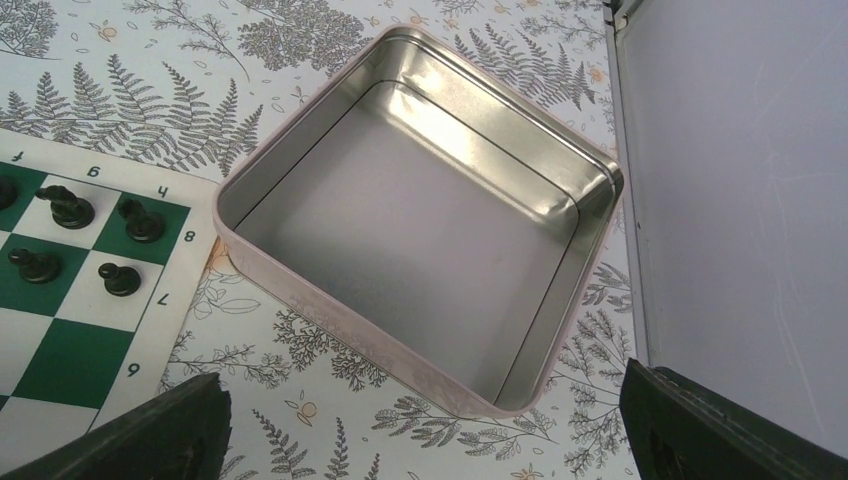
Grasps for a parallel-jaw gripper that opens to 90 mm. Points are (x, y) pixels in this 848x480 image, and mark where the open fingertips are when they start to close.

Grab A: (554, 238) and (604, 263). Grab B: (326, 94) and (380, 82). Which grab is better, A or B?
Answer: A

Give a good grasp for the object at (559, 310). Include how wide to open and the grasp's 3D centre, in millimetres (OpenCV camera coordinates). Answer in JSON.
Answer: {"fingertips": [[538, 250], [597, 301]], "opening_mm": 48, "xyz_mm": [88, 20, 266]}

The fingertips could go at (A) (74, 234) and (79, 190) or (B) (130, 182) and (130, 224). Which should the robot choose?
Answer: A

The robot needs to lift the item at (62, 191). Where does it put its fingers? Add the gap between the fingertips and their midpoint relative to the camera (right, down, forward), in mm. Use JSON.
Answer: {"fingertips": [[71, 186], [72, 240]], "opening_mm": 32, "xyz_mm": [-186, -16, 223]}

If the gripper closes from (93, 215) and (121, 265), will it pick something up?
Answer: No

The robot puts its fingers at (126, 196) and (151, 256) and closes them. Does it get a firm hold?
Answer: Yes

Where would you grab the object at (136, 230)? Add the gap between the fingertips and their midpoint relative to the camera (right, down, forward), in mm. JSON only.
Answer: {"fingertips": [[133, 266], [152, 183]], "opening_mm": 50, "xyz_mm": [-154, -11, 231]}

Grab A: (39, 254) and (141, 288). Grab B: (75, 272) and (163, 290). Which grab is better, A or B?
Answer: B

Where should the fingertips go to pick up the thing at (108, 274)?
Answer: [[91, 270], [151, 290]]

